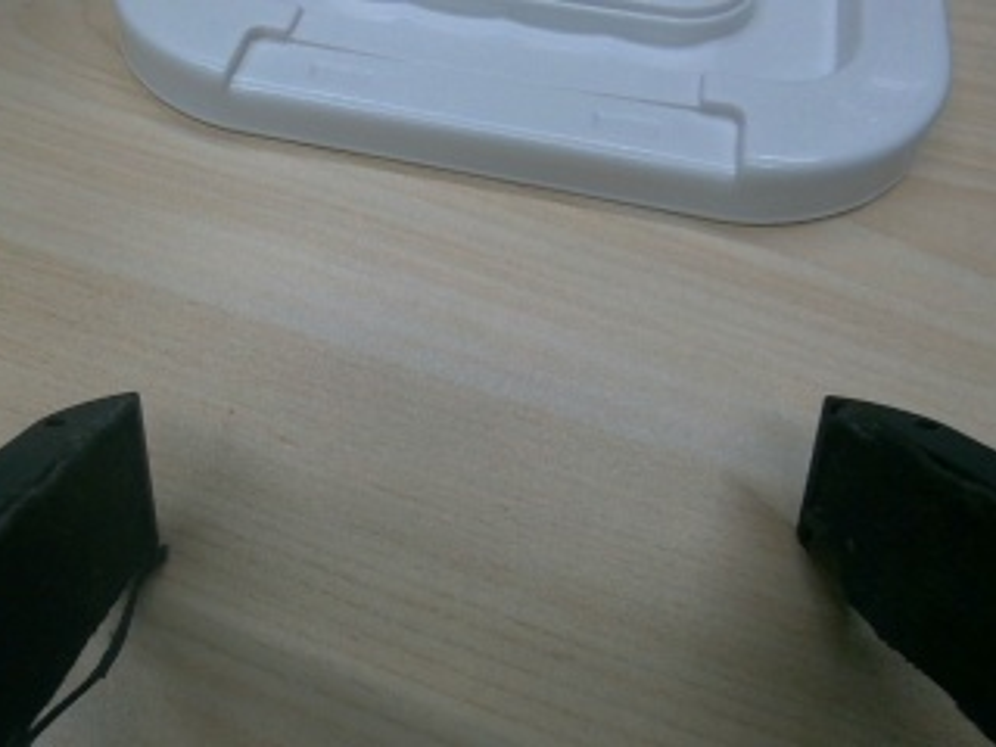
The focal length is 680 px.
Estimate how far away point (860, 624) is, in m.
0.092
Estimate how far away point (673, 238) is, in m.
0.122
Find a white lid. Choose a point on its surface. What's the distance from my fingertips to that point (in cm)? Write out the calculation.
Where the fingertips would meet: pixel (469, 412), depth ≈ 11.2 cm
White lid: pixel (729, 110), depth ≈ 12.1 cm
Ahead = object depth - fingertip depth = 12.1 - 11.2 = 0.9 cm
Right of the fingertips ≈ 4.8 cm
Down from the fingertips ≈ -5.4 cm
Straight-line distance = sqrt(ahead^2 + right^2 + down^2) = sqrt(0.9^2 + 4.8^2 + (-5.4)^2) = 7.3 cm
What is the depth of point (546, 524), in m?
0.098
